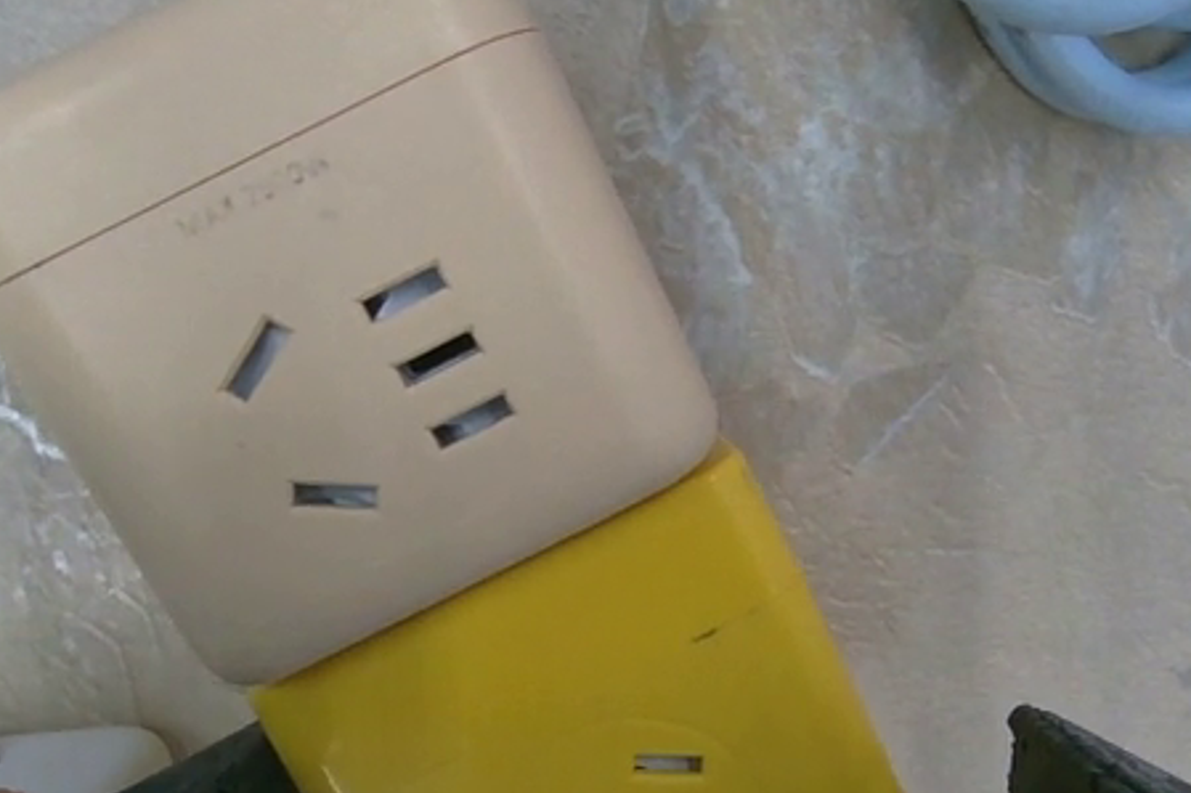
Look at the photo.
Which way must the beige plastic cube adapter move to reach the yellow plastic cube socket, left or right?
Right.
The yellow plastic cube socket doesn't move. Which direction in the frame, up or down, does the beige plastic cube adapter have to travel to reach it?
Down.
Estimate the width of the beige plastic cube adapter: is it above 0.93 in? Yes or no?
Yes.
